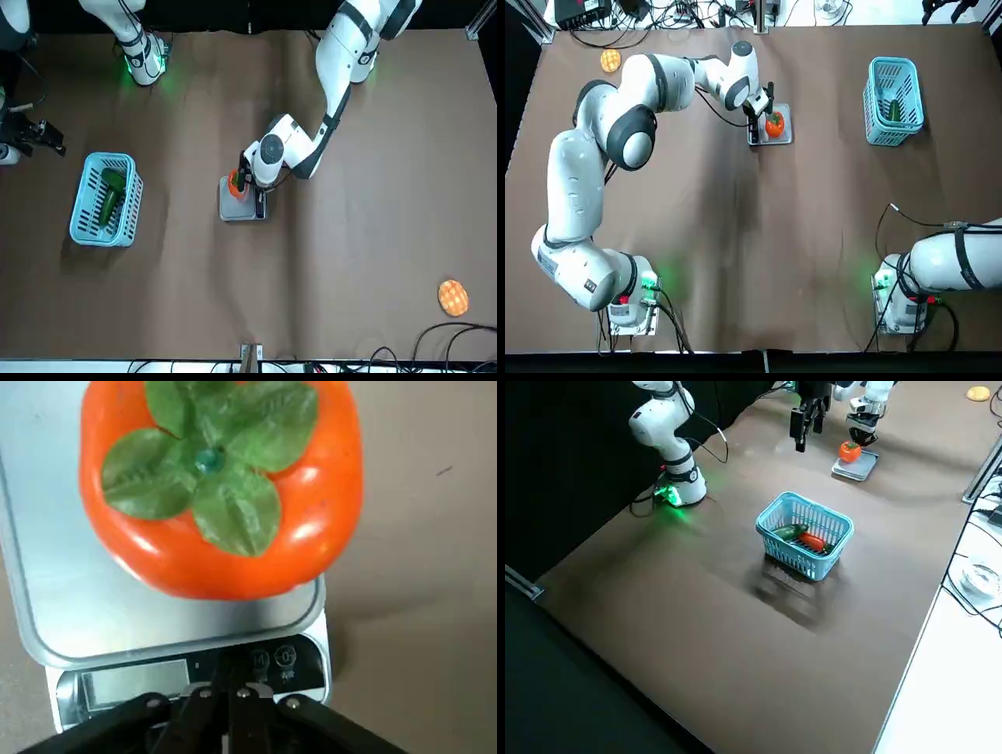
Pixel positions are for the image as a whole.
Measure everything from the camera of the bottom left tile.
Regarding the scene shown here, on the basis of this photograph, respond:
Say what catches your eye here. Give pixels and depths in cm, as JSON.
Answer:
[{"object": "tomato", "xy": [221, 486], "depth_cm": 7.2}, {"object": "scale", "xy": [54, 613], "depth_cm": 13.8}]

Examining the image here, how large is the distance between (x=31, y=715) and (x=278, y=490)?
197mm

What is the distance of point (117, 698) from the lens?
0.519 feet

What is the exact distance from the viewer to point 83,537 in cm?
13.6

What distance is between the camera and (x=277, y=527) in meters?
0.074

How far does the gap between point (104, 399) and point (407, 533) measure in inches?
6.84

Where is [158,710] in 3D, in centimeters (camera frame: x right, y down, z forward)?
(-3.1, 4.7, 10.2)

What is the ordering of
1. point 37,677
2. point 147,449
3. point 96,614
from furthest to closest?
point 37,677 > point 96,614 > point 147,449

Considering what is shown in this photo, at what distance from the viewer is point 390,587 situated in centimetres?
18.5

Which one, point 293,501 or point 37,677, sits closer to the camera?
point 293,501

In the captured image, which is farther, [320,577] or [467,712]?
[467,712]

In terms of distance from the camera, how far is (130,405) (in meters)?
0.070

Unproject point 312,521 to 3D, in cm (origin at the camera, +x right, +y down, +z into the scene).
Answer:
(1.6, -1.3, 7.7)

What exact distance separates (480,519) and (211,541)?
191mm

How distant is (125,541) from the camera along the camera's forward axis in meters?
0.077

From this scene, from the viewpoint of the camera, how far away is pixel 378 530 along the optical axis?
0.182 metres

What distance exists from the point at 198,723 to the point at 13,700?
15.3cm

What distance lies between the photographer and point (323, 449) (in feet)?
0.240
